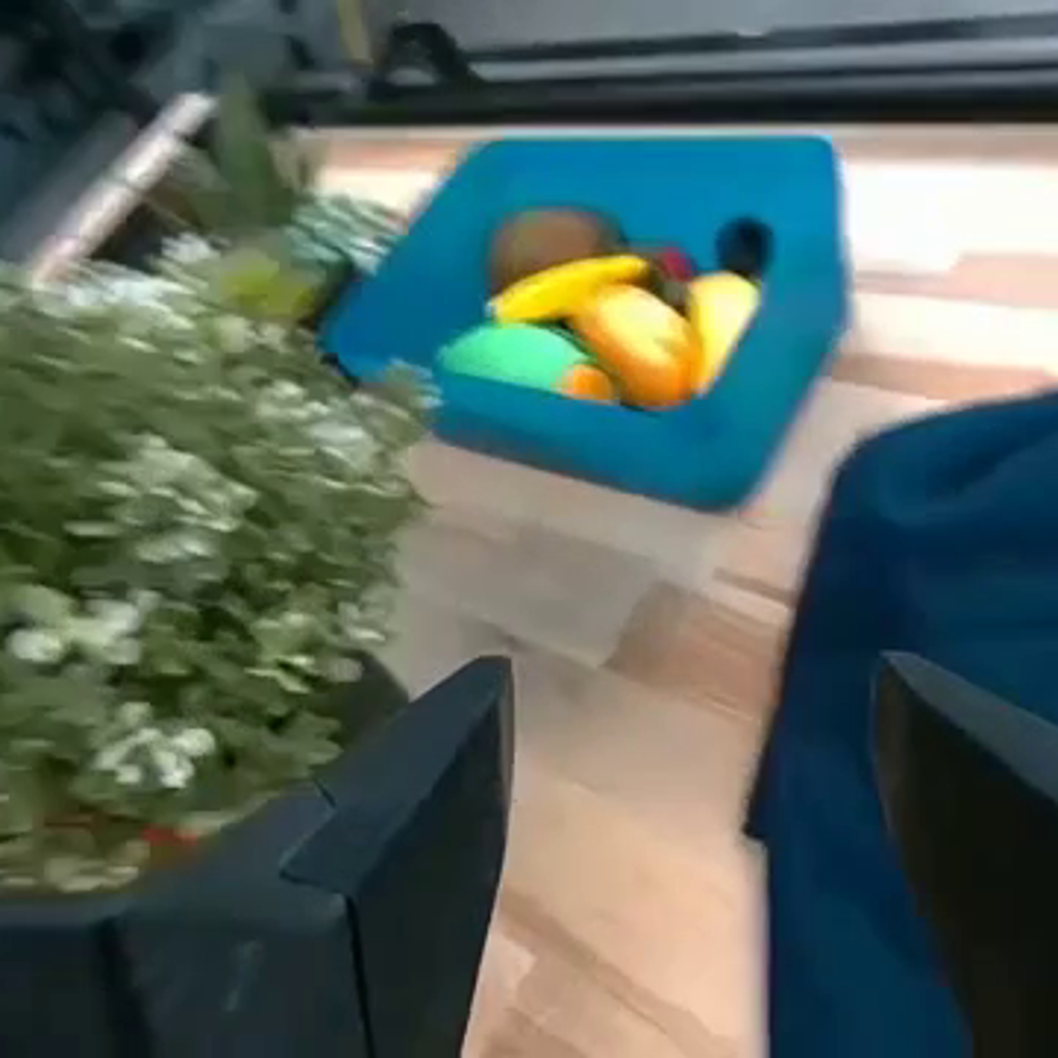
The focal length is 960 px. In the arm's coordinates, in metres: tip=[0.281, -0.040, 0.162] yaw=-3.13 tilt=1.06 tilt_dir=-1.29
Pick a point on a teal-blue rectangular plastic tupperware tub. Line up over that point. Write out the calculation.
Teal-blue rectangular plastic tupperware tub: at (677, 186)
Where the gripper would land: (966, 984)
Gap right in the image ≈ -0.042 m
Gap up in the image ≈ 0.286 m
Image right, in the arm's axes = (cos(yaw), sin(yaw)) = (cos(-3.13), sin(-3.13)) = (-1.000, -0.012)
Image up, in the arm's axes = (-sin(yaw), cos(yaw)) = (0.012, -1.000)
Move = gap right × image right + gap up × image up = -0.042 × (-1.000, -0.012) + 0.286 × (0.012, -1.000) = (0.045, -0.285) m
New position = tip + move = (0.281, -0.040) + (0.045, -0.285) = (0.326, -0.325) m
Length of the move = √(0.045² + (-0.285)²) = 0.289 m
Lined up to begin with (within 0.02 m)? 0.289 ≥ 0.02, so no
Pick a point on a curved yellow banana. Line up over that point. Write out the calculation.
Curved yellow banana: at (542, 298)
Where the gripper would land: (966, 984)
Gap right in the image ≈ -0.105 m
Gap up in the image ≈ 0.256 m
Image right, in the arm's axes = (cos(yaw), sin(yaw)) = (cos(-3.13), sin(-3.13)) = (-1.000, -0.012)
Image up, in the arm's axes = (-sin(yaw), cos(yaw)) = (0.012, -1.000)
Move = gap right × image right + gap up × image up = -0.105 × (-1.000, -0.012) + 0.256 × (0.012, -1.000) = (0.108, -0.255) m
New position = tip + move = (0.281, -0.040) + (0.108, -0.255) = (0.389, -0.295) m
Length of the move = √(0.108² + (-0.255)²) = 0.277 m
Lined up to begin with (within 0.02 m)? 0.277 ≥ 0.02, so no
